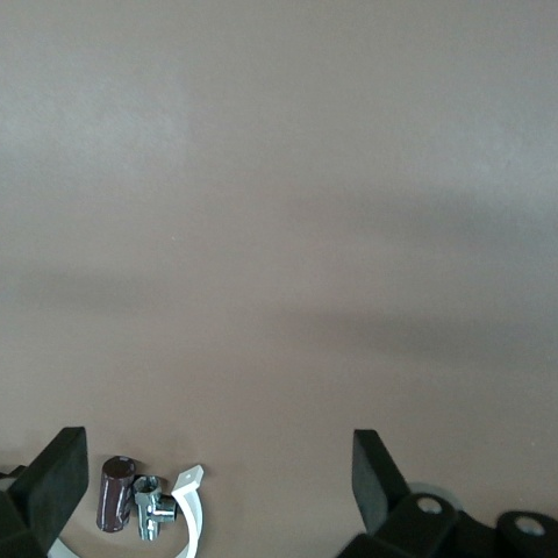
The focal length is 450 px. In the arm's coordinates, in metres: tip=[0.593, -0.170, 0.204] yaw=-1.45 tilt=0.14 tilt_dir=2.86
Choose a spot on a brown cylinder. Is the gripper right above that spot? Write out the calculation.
Brown cylinder: at (119, 470)
Where the gripper would land: (249, 304)
Offset right in the image ≈ -0.120 m
Offset up in the image ≈ -0.152 m
Image right, in the arm's axes = (cos(yaw), sin(yaw)) = (cos(-1.45), sin(-1.45)) = (0.121, -0.993)
Image up, in the arm's axes = (-sin(yaw), cos(yaw)) = (0.993, 0.121)
Move = offset right · image right + offset up · image up = -0.120 · (0.121, -0.993) + (-0.152) · (0.993, 0.121) = (-0.165, 0.101) m
Target = tip + move = (0.593, -0.170) + (-0.165, 0.101) = (0.428, -0.069) m
Distance to move = √((-0.165)² + 0.101²) = 0.193 m
Lined up (within 0.02 m)? 0.193 ≥ 0.02, so no
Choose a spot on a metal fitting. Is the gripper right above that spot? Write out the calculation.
Metal fitting: at (157, 508)
Where the gripper would land: (249, 304)
Offset right in the image ≈ -0.088 m
Offset up in the image ≈ -0.190 m
Image right, in the arm's axes = (cos(yaw), sin(yaw)) = (cos(-1.45), sin(-1.45)) = (0.121, -0.993)
Image up, in the arm's axes = (-sin(yaw), cos(yaw)) = (0.993, 0.121)
Move = offset right · image right + offset up · image up = -0.088 · (0.121, -0.993) + (-0.190) · (0.993, 0.121) = (-0.199, 0.064) m
Target = tip + move = (0.593, -0.170) + (-0.199, 0.064) = (0.394, -0.106) m
Distance to move = √((-0.199)² + 0.064²) = 0.209 m
Lined up (within 0.02 m)? 0.209 ≥ 0.02, so no
